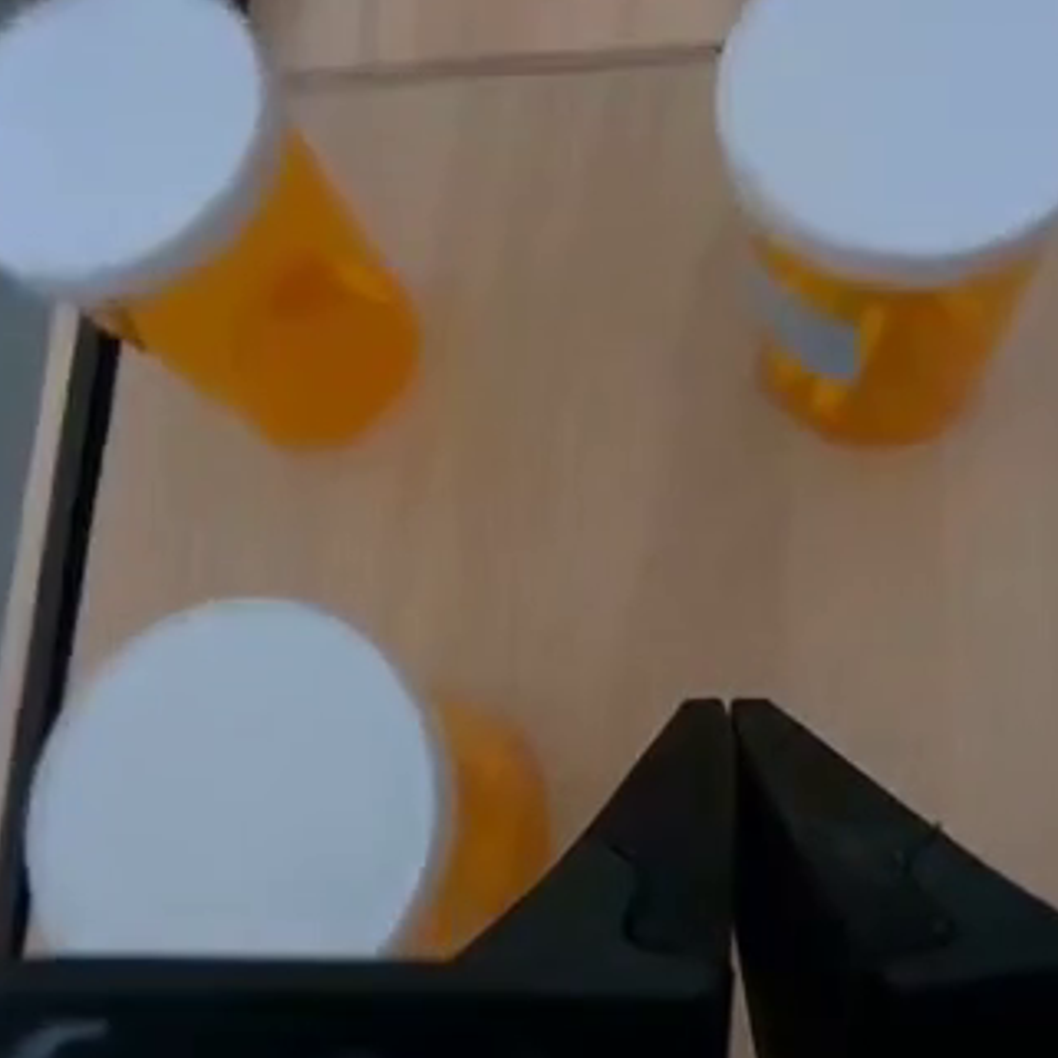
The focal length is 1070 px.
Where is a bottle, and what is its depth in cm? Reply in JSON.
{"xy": [133, 182], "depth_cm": 12.9}
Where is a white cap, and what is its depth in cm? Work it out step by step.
Position in the image: (235, 799)
Opposite edges: (37, 777), (443, 777)
Size in pixels = 443 - 37 = 406 px
Real size ≈ 4.2 cm
Distance = focal length · real size / size in pixels = 1070 · 4.2 / 406 = 11.1 cm
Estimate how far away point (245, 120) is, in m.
0.13
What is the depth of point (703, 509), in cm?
17.7
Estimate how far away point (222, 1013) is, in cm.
3.3
